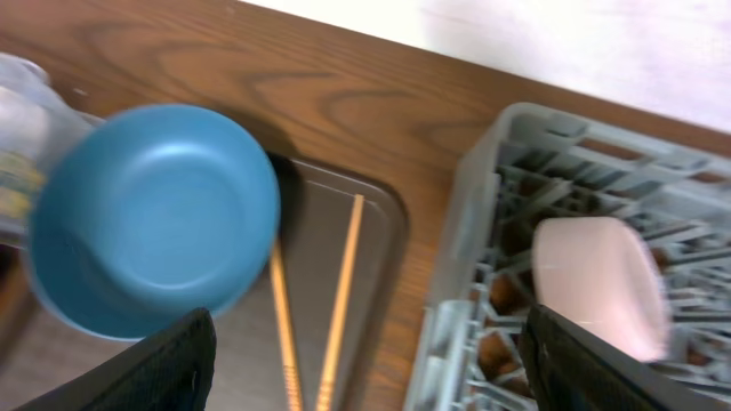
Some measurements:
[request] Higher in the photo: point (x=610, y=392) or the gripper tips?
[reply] The gripper tips.
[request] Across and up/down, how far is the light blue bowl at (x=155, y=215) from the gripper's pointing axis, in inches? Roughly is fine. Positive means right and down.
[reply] -8, 3
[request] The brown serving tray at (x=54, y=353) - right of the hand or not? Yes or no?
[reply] No.
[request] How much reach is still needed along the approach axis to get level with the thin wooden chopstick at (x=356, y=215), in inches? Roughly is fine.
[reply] 10
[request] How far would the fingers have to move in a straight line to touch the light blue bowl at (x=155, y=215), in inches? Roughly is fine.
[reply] 13
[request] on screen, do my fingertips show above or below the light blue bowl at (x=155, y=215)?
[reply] Below.
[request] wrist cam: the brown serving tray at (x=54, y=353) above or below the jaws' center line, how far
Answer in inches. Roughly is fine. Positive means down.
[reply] 7
